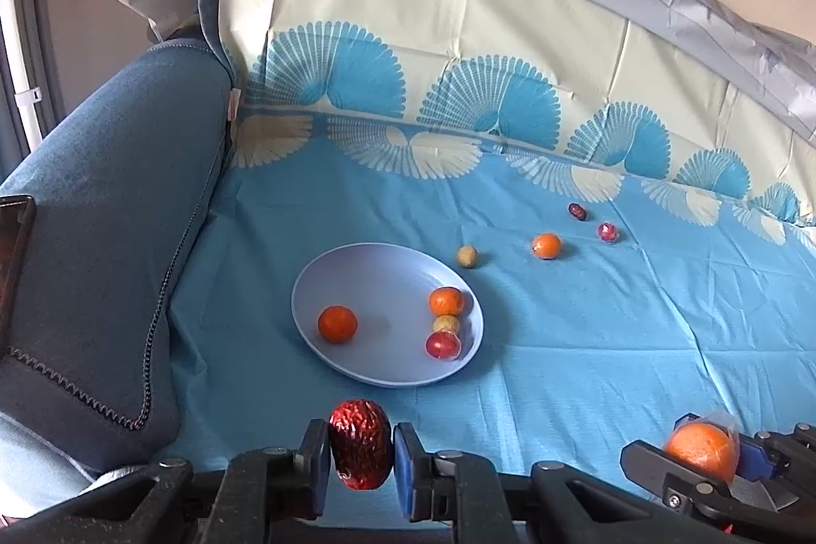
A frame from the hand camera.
> Please tell me whether the plate at 385,281 or the wrinkled red date at 357,425 is farther from the camera.
plate
> Determine whether the plate at 385,281 is narrower than 41 cm. Return a boolean.
True
> From this photo, how wide is the orange fruit at 337,323? Use centimetres. Number only.
3.8
